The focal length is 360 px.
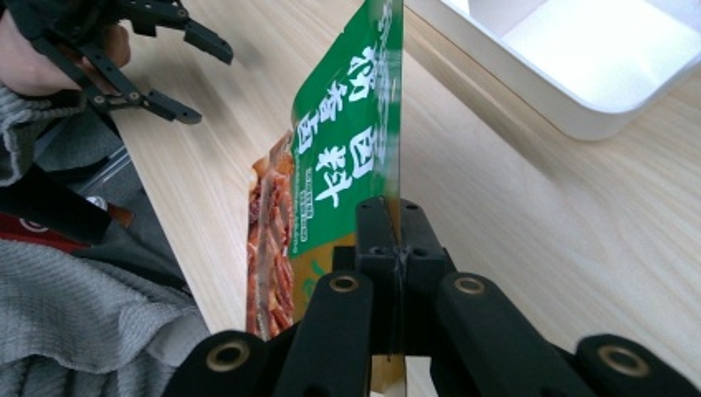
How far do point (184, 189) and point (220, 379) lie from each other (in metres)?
0.298

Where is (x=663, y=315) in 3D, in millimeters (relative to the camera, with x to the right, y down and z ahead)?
(169, 63, 192)

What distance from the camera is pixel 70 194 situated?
47.8cm

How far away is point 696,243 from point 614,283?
0.048 metres

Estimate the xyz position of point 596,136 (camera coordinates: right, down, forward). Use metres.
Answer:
(0.147, -0.037, 0.214)

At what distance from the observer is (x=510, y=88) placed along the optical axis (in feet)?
0.828

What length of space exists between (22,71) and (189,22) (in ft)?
0.444

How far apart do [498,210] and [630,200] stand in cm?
7.4

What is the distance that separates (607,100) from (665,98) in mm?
31

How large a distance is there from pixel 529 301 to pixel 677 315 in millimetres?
71

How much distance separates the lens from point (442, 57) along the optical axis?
0.280m

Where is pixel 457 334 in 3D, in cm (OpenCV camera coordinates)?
(1.8, 2.3, 6.1)

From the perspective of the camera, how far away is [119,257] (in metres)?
0.406

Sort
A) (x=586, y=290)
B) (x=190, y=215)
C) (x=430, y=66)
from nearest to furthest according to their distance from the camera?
(x=586, y=290)
(x=430, y=66)
(x=190, y=215)

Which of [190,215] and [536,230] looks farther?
[190,215]

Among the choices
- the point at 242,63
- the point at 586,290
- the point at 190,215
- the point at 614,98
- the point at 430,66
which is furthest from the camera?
the point at 242,63

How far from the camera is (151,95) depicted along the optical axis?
0.901 ft

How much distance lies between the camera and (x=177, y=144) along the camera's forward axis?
0.336 meters

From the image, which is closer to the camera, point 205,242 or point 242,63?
point 205,242

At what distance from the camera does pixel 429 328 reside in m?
0.078

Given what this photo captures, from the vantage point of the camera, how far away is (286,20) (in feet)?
1.126

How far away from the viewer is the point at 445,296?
0.224 ft

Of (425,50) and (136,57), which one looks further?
(136,57)
